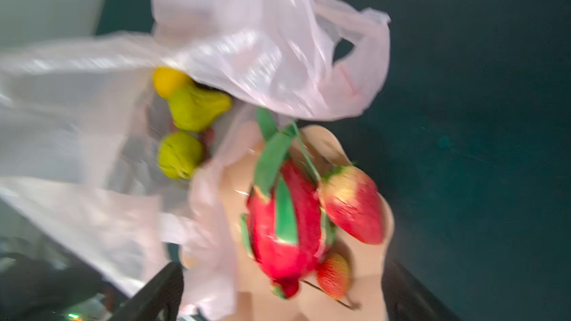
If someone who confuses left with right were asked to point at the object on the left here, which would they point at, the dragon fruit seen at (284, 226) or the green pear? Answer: the dragon fruit
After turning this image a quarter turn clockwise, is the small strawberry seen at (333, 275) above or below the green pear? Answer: below
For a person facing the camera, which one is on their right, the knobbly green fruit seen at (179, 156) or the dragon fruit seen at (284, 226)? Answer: the knobbly green fruit
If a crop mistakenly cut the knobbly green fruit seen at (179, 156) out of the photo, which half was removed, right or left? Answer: left
